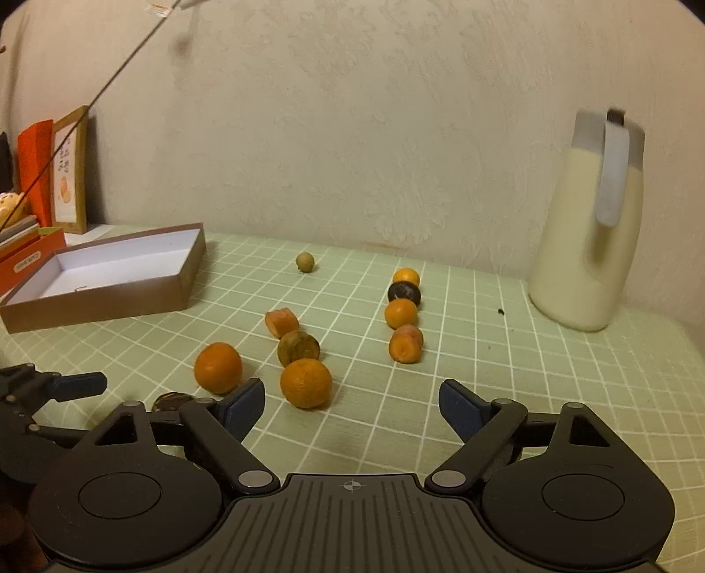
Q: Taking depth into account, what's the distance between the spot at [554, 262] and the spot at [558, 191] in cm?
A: 9.0
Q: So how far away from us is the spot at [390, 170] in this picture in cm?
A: 46.6
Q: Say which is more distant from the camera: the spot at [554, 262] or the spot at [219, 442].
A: spot at [554, 262]
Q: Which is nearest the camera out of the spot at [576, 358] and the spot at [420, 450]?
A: spot at [420, 450]
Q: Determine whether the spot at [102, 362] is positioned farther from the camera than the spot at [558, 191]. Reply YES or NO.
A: NO.
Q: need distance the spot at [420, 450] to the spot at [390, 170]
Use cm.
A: 39.4
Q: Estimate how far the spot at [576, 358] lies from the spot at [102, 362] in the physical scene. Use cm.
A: 50.8
